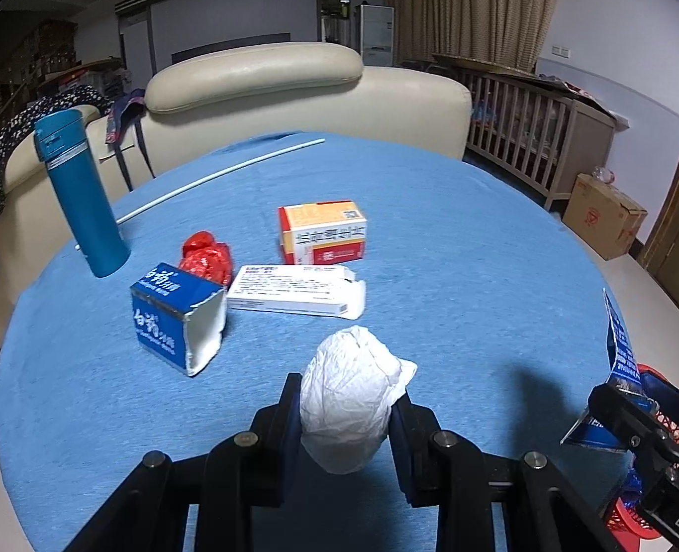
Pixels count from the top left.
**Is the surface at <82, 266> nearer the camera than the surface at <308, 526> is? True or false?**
False

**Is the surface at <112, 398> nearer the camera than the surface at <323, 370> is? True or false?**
False

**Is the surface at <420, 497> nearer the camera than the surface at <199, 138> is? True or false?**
True

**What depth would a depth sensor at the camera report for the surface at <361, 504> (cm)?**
15

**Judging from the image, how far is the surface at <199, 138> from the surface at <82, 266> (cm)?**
43

